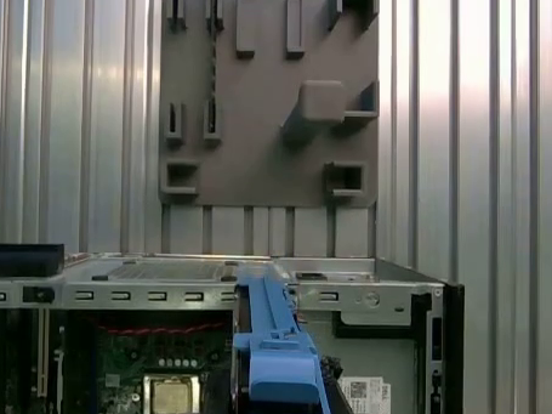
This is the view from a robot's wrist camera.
### What's the z-distance of point (x=272, y=165) from the camera in inches? Reply in plain English.
About 17.9 inches from the camera.

### From the camera, how far is point (x=177, y=58) in inches? Reply in plain English.
It's about 17.6 inches away.

### What is the depth value of point (x=4, y=142) in inches? Reply in plain English.
17.4 inches, roughly.

### What depth would a depth sensor at the camera report for point (x=263, y=230) in inches? Reply in plain English.
Roughly 18.1 inches.

### How far off is point (x=468, y=171) from whoever took this picture in inches? Reply in plain English.
18.9 inches.

### Can you tell how far point (x=216, y=299) is from the camera in inches? Reply in plain English.
About 11.4 inches from the camera.

